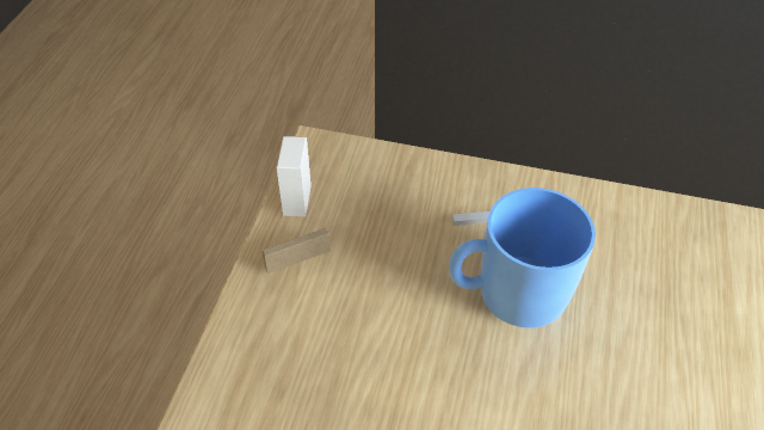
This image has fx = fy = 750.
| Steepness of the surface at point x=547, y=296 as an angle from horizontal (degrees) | 88 |
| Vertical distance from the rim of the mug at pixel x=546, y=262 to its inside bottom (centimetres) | 8.3 |
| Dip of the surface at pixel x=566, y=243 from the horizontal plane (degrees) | 88 |
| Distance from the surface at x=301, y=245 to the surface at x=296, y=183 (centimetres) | 5.6 |
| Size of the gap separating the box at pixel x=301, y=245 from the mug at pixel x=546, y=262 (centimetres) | 11.1 |
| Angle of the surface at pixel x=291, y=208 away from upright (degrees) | 0 |
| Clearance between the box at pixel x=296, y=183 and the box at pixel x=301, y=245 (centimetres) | 3.8 |
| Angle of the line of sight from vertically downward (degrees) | 40 |
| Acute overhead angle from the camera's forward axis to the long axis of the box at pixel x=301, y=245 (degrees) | 64 |
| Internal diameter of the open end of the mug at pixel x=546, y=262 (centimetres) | 7.6 |
